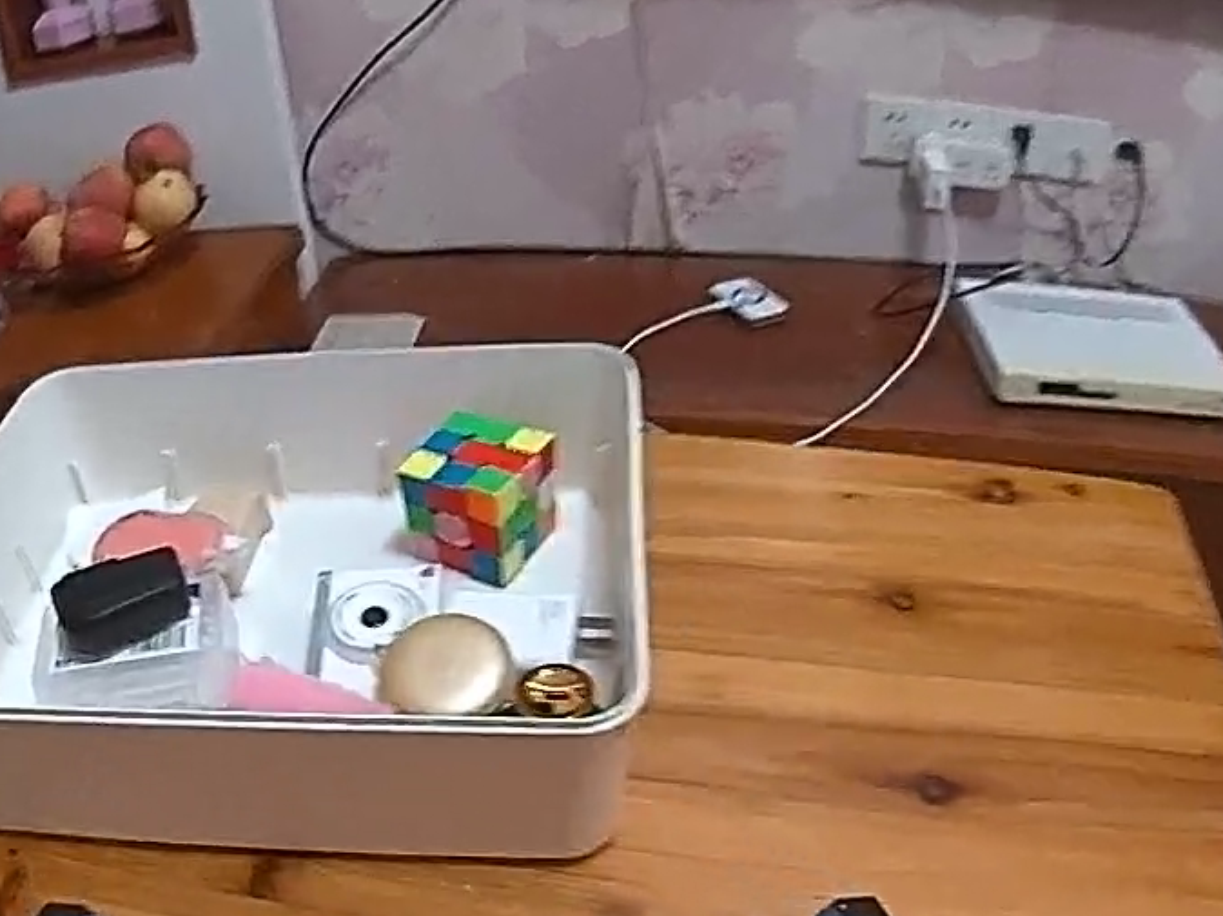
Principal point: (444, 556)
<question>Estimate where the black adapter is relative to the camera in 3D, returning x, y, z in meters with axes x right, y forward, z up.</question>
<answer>-0.145, 0.462, 0.008</answer>
